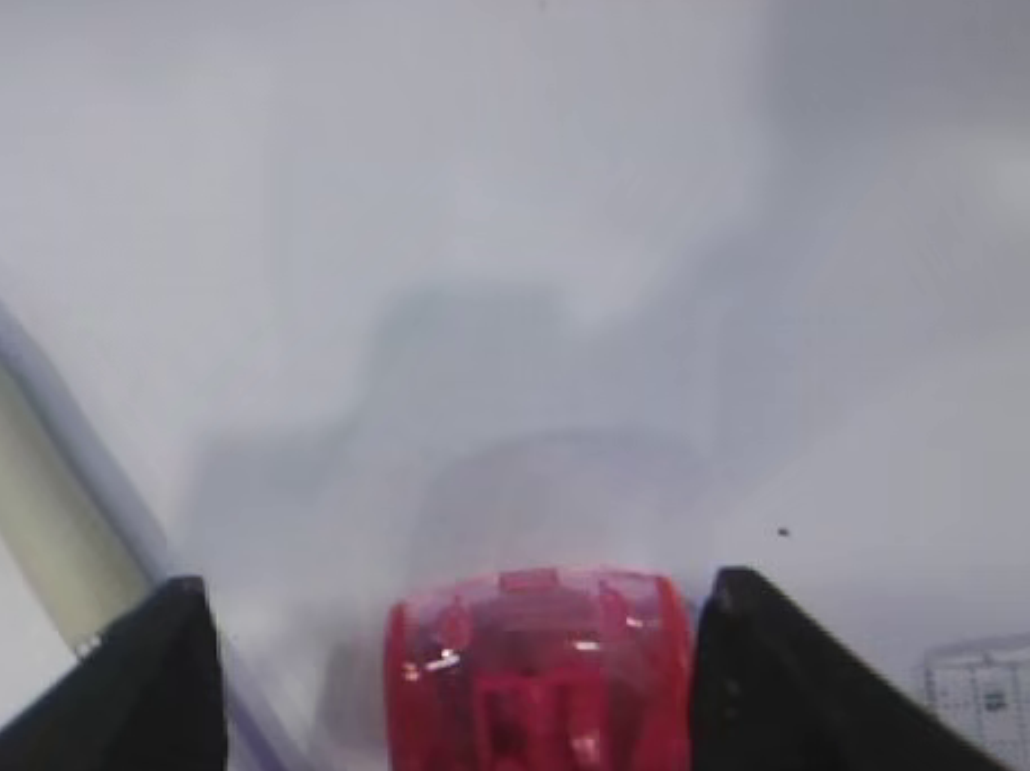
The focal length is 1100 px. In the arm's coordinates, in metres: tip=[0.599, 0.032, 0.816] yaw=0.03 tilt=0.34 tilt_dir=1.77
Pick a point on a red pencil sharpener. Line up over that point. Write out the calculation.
Red pencil sharpener: pixel (542, 767)
Going straight down, the gripper lands at: (455, 549)
Gap right in the picture: about 0.010 m
Gap up in the picture: about -0.022 m
Picture right, in the arm's axes = (cos(yaw), sin(yaw)) = (cos(0.03), sin(0.03)) = (1.000, 0.030)
Picture up, in the arm's axes = (-sin(yaw), cos(yaw)) = (-0.030, 1.000)
Move = gap right * picture right + gap up * picture up = 0.010 * (1.000, 0.030) + (-0.022) * (-0.030, 1.000) = (0.011, -0.022) m
Target = tip + move = (0.599, 0.032) + (0.011, -0.022) = (0.610, 0.010) m
Length of the move = sqrt(0.011^2 + (-0.022)^2) = 0.025 m
Lined up already (within 0.02 m)? 0.025 >= 0.02, so no
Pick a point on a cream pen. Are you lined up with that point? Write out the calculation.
Cream pen: pixel (16, 472)
Going straight down, the gripper lands at: (455, 549)
Gap right in the picture: about -0.055 m
Gap up in the picture: about 0.012 m
Picture right, in the arm's axes = (cos(yaw), sin(yaw)) = (cos(0.03), sin(0.03)) = (1.000, 0.030)
Picture up, in the arm's axes = (-sin(yaw), cos(yaw)) = (-0.030, 1.000)
Move = gap right * picture right + gap up * picture up = -0.055 * (1.000, 0.030) + 0.012 * (-0.030, 1.000) = (-0.055, 0.010) m
Target = tip + move = (0.599, 0.032) + (-0.055, 0.010) = (0.544, 0.042) m
Length of the move = sqrt((-0.055)^2 + 0.010^2) = 0.056 m
Lined up (within 0.02 m)? 0.056 >= 0.02, so no
